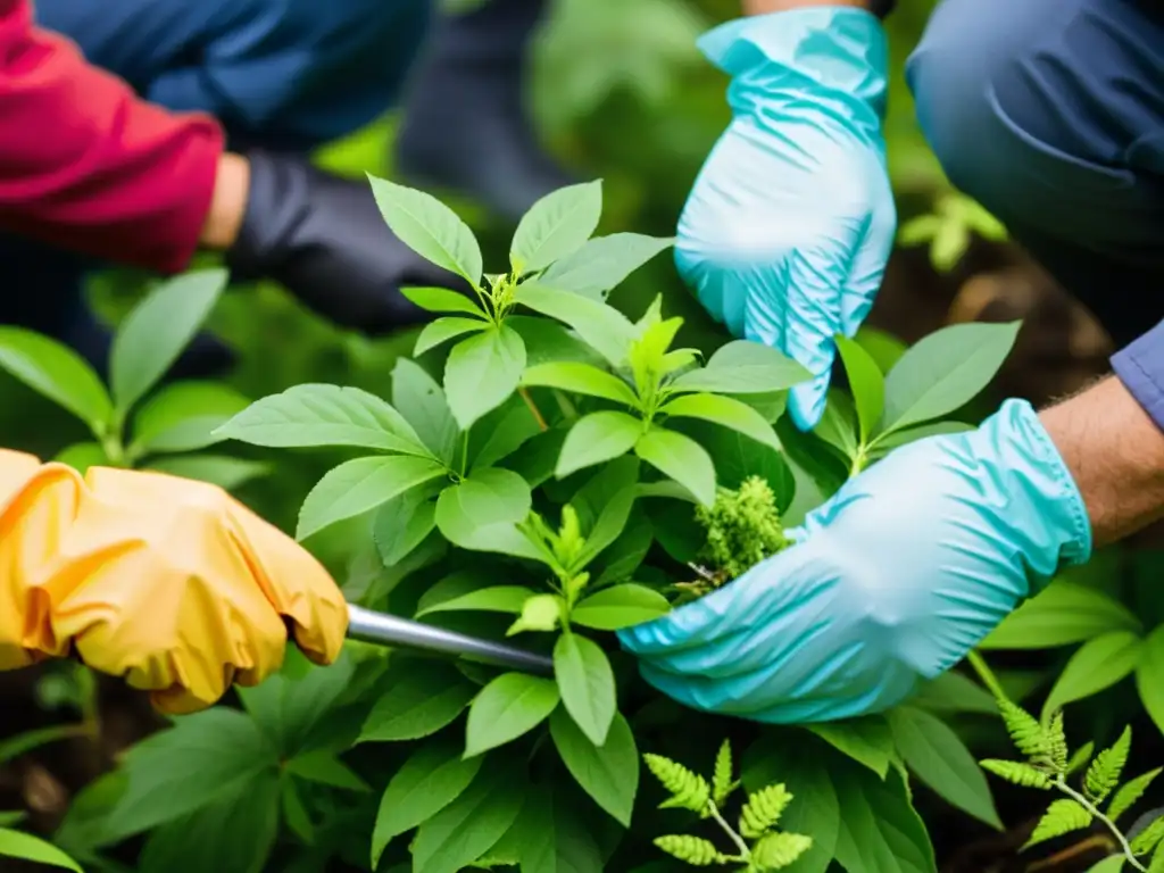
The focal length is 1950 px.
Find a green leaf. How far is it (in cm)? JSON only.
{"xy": [323, 422], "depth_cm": 76.6}
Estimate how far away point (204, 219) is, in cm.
109.4
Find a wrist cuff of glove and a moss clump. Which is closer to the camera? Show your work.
Wrist cuff of glove: at (806, 55), depth ≈ 96.7 cm
Moss clump: at (740, 529), depth ≈ 79.0 cm
Depths: 79.0 < 96.7
Closer: moss clump
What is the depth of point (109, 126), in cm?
103.4
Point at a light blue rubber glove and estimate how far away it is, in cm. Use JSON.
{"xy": [878, 582], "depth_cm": 80.3}
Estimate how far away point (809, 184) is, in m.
0.916
